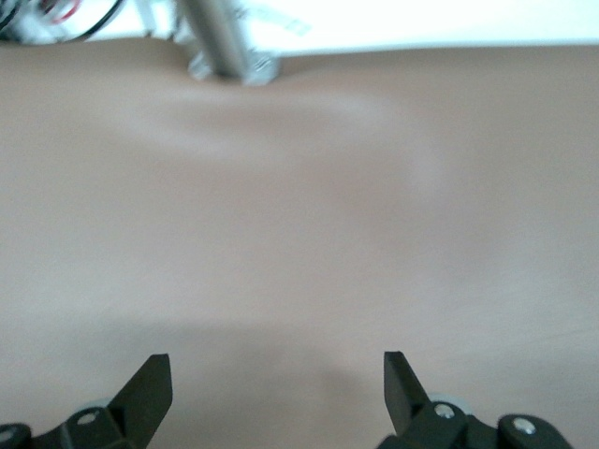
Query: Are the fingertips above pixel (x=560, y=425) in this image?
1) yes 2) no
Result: 1)
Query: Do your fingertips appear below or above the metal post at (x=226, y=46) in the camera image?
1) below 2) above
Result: 1)
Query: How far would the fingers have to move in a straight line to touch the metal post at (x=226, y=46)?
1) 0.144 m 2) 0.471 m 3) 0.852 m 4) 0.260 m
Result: 4)
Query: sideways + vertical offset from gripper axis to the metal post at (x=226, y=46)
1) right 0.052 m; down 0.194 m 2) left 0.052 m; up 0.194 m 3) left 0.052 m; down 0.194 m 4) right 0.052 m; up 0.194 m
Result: 2)
